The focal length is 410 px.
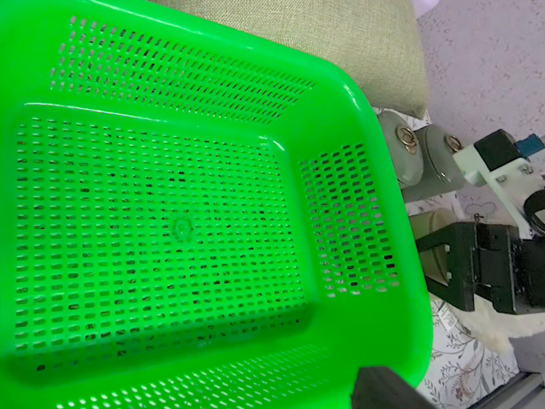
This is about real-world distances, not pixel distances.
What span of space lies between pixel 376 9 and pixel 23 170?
0.36 m

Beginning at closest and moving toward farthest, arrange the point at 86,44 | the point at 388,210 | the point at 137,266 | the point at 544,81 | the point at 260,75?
1. the point at 86,44
2. the point at 137,266
3. the point at 260,75
4. the point at 388,210
5. the point at 544,81

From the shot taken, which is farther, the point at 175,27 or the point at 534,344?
the point at 534,344

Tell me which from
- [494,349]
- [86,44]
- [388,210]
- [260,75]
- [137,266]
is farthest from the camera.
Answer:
[494,349]

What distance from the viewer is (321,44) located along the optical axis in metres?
0.37

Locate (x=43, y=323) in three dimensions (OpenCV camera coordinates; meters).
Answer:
(-0.153, 0.075, 0.259)

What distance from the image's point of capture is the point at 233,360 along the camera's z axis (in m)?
0.34

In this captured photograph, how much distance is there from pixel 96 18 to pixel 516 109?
717 millimetres

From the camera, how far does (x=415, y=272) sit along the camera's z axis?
0.40 metres

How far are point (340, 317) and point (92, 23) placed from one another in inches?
12.50

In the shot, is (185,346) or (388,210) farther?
(388,210)

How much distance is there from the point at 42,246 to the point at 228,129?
0.685 feet

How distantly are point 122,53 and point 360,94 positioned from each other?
0.23 meters

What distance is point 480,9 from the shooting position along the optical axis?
2.550 feet

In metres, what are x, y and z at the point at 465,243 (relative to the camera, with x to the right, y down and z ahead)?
(0.157, 0.028, 0.402)

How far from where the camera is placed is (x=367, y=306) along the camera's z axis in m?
0.40

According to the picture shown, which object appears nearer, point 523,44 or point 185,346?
point 185,346

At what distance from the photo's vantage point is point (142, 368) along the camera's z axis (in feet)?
0.97

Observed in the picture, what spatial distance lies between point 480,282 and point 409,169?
0.12 m

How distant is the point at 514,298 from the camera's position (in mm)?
387

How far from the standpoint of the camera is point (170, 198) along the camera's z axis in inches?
13.69

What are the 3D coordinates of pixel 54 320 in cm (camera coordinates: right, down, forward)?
(-14.8, 7.4, 26.4)

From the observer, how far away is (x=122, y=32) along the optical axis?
263 millimetres
